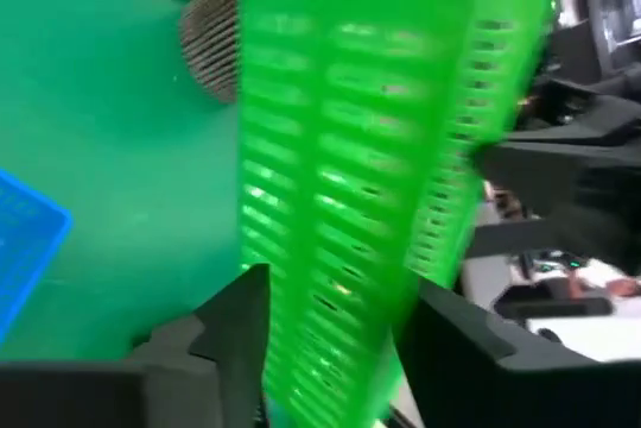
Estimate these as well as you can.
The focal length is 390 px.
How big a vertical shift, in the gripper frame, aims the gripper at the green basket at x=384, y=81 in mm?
up: 55 millimeters

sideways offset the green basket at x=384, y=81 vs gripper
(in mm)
right: 8 millimeters

